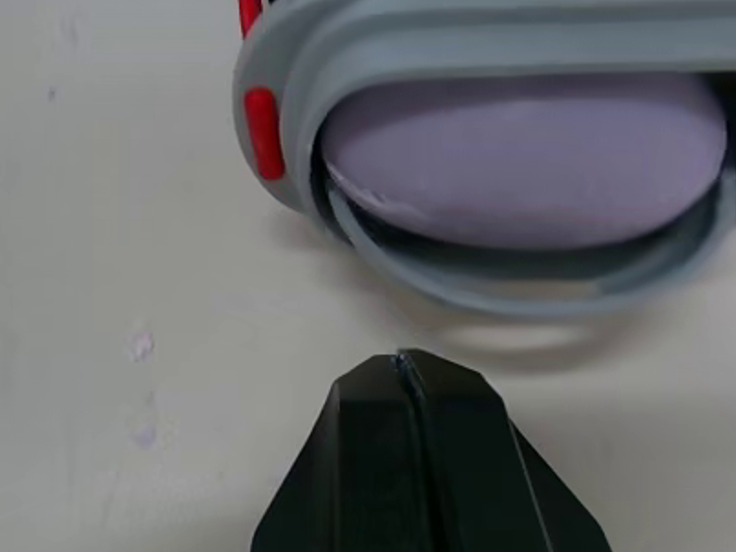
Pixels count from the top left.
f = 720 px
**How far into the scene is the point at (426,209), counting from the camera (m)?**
0.090 metres

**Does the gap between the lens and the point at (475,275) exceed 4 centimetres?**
yes

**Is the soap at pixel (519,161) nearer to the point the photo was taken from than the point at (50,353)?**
yes

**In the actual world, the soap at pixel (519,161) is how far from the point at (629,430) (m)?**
0.044 metres

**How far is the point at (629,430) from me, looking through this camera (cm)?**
10.3 centimetres

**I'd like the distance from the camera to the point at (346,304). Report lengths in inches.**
4.4 inches

